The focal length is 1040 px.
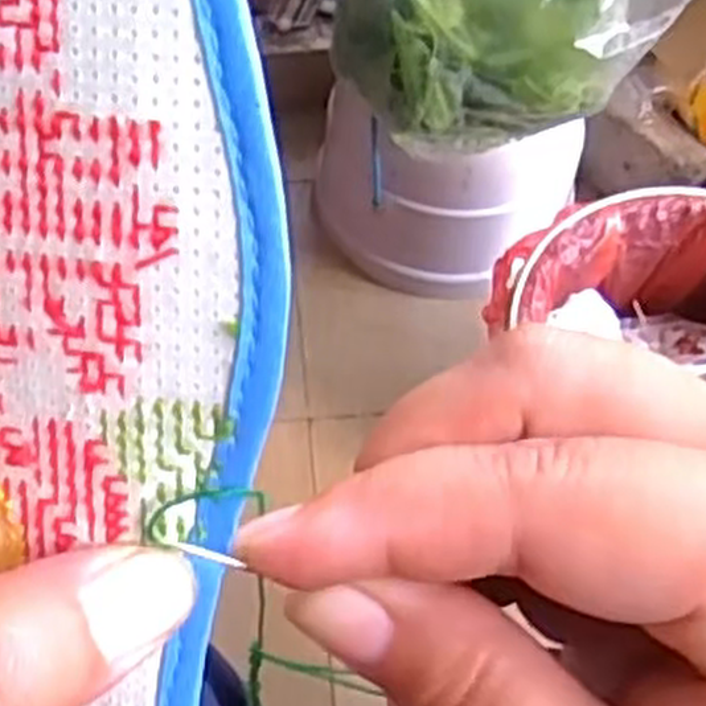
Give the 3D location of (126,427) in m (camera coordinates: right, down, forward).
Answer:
(-0.030, 0.010, 0.136)

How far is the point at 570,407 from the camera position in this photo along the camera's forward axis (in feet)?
0.474

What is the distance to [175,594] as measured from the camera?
0.143 metres

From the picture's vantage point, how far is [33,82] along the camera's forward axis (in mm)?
121

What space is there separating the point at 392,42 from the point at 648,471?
0.779 m

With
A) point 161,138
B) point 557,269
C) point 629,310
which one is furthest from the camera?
point 629,310

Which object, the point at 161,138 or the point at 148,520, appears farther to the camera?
the point at 148,520

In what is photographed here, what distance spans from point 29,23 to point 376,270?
103.9 cm

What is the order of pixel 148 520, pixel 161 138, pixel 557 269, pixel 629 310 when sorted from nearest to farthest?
pixel 161 138 < pixel 148 520 < pixel 557 269 < pixel 629 310

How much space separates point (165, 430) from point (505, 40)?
816 millimetres

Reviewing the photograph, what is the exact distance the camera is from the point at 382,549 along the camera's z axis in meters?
0.137

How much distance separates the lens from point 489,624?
147 mm

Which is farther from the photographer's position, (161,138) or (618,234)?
(618,234)

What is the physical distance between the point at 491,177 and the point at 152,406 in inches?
35.42

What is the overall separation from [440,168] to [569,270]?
0.221m

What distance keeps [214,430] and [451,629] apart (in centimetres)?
4.3

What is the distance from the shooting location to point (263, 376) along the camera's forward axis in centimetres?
13.0

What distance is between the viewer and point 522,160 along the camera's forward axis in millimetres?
1121

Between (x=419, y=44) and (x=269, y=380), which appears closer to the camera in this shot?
(x=269, y=380)

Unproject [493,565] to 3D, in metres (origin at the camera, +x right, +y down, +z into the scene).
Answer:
(0.018, 0.027, 0.134)

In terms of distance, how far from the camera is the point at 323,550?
0.452 ft

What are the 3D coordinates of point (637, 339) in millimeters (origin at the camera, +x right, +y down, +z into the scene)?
(250, -13, 936)

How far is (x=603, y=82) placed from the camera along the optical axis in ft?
2.802
